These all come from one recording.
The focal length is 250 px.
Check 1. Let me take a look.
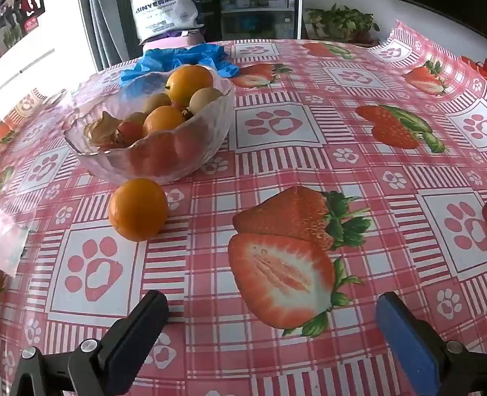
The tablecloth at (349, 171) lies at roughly 17.4 centimetres from the camera.
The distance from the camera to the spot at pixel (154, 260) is 14.1 centimetres.
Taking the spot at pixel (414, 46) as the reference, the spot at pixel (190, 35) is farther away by 82.9 centimetres.
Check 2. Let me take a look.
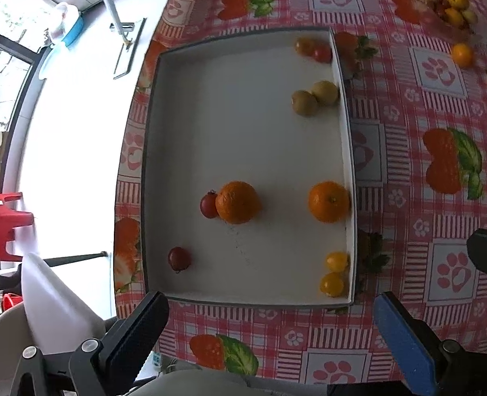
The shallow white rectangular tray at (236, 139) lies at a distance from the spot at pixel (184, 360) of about 27.7 centimetres.
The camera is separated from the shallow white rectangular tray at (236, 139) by 27.0 centimetres.
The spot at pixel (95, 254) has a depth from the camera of 102.0 centimetres.
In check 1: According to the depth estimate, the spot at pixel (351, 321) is 10.5 centimetres from the camera.
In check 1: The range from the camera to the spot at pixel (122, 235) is 14.0 centimetres.
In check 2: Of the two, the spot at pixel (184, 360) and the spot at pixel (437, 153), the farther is the spot at pixel (184, 360).
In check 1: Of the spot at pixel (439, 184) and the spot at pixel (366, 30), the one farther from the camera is the spot at pixel (366, 30).
